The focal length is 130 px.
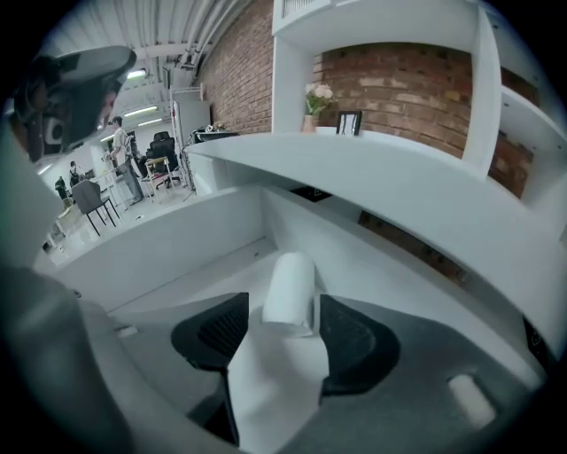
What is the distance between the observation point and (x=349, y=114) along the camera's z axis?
44.1 centimetres

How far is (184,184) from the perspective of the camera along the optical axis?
2203 millimetres

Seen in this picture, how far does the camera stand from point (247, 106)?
109.9cm

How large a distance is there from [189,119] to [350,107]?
245.3cm

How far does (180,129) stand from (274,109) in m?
2.172

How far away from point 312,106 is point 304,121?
0.088 meters

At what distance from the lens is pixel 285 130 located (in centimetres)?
57.9

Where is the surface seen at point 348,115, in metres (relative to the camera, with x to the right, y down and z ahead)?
(0.277, -0.477, 0.447)

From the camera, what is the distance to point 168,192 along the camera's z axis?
1994 mm

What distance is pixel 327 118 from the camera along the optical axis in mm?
618

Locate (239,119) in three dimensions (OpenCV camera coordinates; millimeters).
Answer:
(-520, -1258, 1284)

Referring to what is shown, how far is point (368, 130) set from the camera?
1.621 ft

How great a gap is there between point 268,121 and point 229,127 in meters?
0.973

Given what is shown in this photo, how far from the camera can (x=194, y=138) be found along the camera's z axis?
1.040 m

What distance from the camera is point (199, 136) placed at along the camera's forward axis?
98.2 cm

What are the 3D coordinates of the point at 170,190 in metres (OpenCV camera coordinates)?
(-2.175, -0.697, 2.074)

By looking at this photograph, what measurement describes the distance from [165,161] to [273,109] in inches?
93.44
